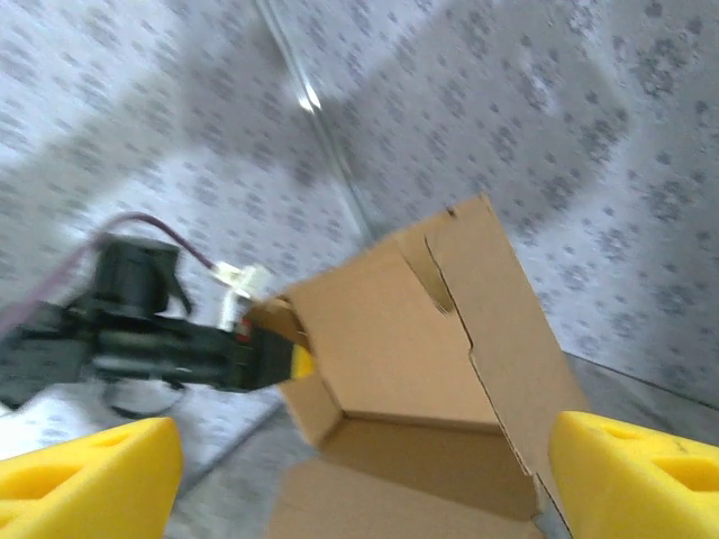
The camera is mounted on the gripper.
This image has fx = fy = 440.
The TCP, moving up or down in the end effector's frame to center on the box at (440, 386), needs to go 6.0 inches down.
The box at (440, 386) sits 10.0 inches from the gripper's fingertips.
